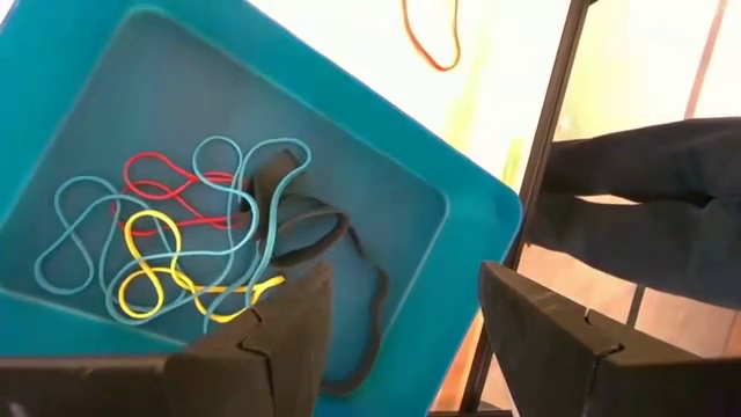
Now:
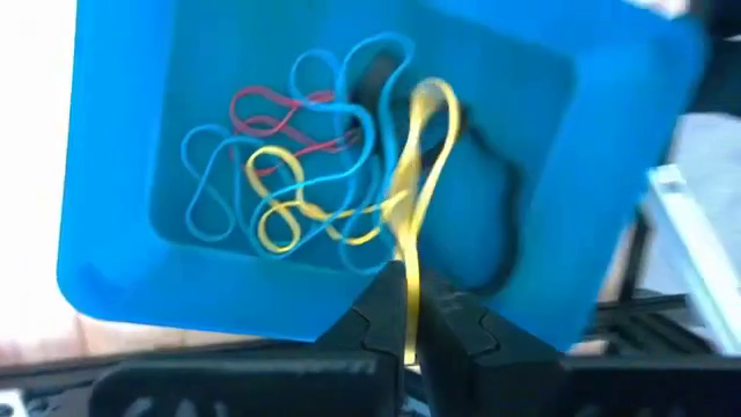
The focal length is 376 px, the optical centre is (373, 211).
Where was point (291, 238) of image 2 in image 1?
[152, 304]
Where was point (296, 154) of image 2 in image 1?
[180, 224]
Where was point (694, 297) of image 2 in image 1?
[514, 411]
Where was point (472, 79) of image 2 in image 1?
[360, 192]
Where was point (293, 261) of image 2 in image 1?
[151, 331]
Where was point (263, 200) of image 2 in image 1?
[132, 262]
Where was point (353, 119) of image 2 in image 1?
[245, 203]
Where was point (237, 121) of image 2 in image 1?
[128, 180]
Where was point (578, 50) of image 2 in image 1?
[447, 189]
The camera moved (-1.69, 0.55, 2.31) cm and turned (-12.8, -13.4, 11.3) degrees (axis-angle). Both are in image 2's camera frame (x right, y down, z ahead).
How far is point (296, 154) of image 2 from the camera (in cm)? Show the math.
Match in image 1: (180, 224)
Lens distortion: small
Without the rotation = (180, 224) rotated by (12.8, 13.4, -11.3) degrees = (277, 169)
Disparity in x = 277 - 296 = -19 px
Pixels from centre = 277 - 373 = -96 px
Depth = (focal length · move right - pixels from centre · move ahead) / disparity = (376 · (-1.69) - (-96) · 2.31) / (-19) = (-635.44 - (-221.76)) / (-19) = -413.68 / (-19) = 21.8 cm
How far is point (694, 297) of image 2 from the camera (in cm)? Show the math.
Match in image 1: (514, 411)
Lens distortion: small
Without the rotation = (514, 411) rotated by (12.8, 13.4, -11.3) degrees = (640, 291)
Disparity in x = 640 - 694 = -54 px
Pixels from centre = 640 - 373 = 267 px
Depth = (focal length · move right - pixels from centre · move ahead) / disparity = (376 · (-1.69) - 267 · 2.31) / (-54) = (-635.44 - 616.77) / (-54) = -1252.21 / (-54) = 23.2 cm
